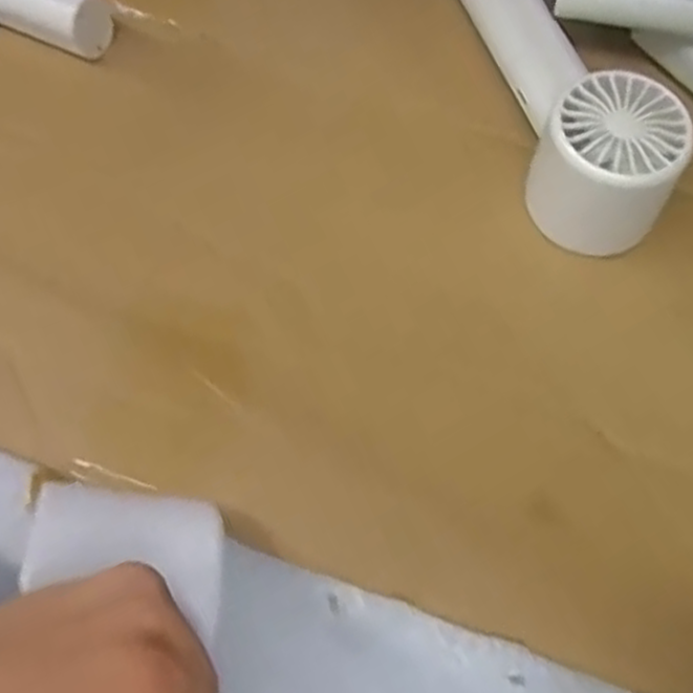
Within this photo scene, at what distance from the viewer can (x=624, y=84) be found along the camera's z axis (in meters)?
0.30

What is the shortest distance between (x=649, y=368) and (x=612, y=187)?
76 mm

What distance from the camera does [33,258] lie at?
337 mm

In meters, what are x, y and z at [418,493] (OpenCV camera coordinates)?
(0.027, 0.052, 0.304)

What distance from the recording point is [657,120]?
28.9 centimetres

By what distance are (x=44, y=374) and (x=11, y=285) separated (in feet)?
0.14

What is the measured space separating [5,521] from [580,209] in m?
0.24

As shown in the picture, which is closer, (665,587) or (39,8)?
(665,587)

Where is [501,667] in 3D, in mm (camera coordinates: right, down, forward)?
(53, 107, 287)

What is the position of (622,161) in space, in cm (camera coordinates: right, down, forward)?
(10.3, -6.9, 28.5)

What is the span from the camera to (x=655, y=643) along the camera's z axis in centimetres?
28.8

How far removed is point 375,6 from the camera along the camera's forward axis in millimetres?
359

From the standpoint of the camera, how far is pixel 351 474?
1.009 feet

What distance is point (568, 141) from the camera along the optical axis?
0.29 metres

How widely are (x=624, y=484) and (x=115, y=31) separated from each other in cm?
30.3

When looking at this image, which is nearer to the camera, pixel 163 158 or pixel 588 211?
pixel 588 211

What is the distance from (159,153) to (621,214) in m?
0.20

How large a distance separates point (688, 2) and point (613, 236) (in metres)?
0.11

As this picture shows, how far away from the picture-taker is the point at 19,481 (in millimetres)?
306

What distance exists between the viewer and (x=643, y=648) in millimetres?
288
